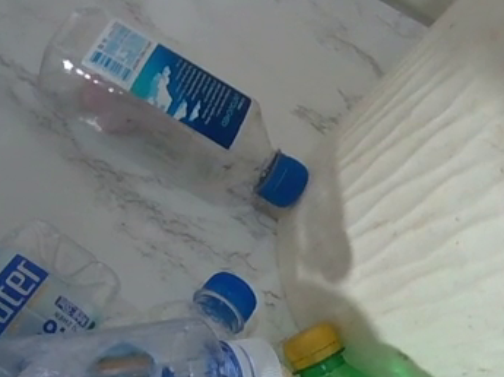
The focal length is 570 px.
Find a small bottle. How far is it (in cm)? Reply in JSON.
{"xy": [187, 126], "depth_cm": 30.9}
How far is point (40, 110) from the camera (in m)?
0.330
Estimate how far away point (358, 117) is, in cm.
31.5
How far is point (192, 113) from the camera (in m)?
0.310
